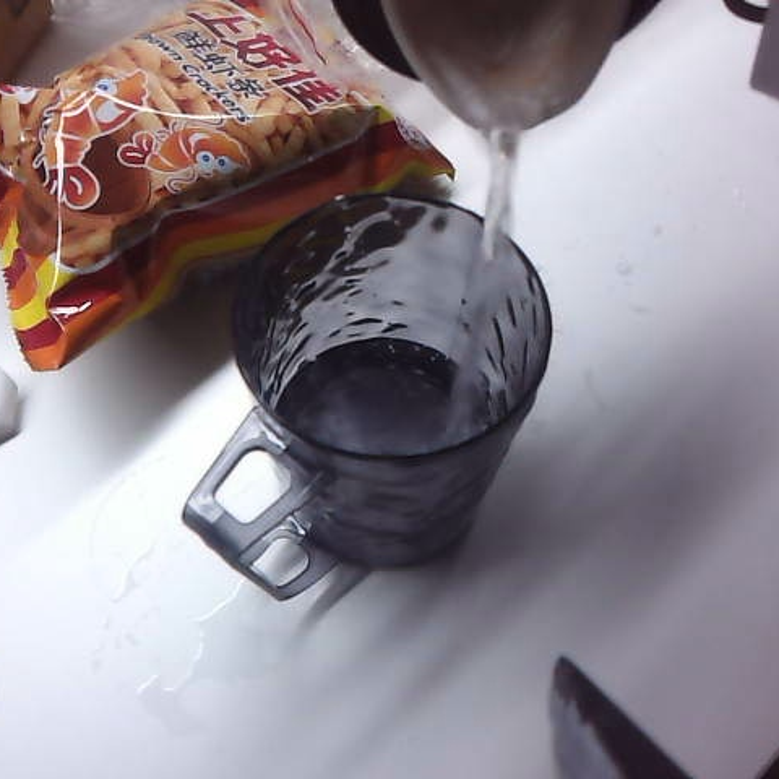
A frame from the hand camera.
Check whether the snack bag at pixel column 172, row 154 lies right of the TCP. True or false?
false
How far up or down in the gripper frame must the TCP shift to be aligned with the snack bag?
I'd say 2.9 cm up.
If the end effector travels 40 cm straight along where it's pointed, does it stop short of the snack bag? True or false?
false
